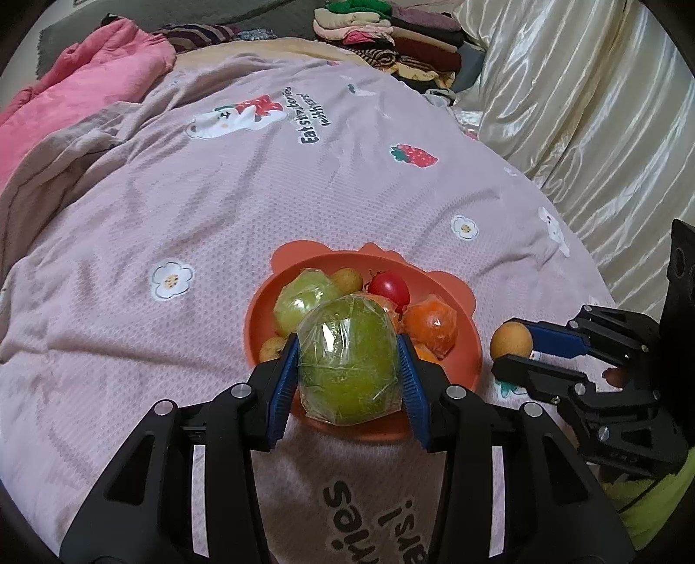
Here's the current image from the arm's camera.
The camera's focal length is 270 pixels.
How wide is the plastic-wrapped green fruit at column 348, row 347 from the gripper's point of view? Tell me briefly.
Probably around 3.8 cm.
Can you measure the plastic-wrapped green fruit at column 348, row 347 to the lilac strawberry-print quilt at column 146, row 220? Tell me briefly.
About 20.2 cm apart.
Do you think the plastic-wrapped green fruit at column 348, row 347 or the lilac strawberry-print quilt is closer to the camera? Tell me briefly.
Closer: the plastic-wrapped green fruit
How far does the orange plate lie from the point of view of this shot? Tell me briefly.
16.4 cm from the camera.
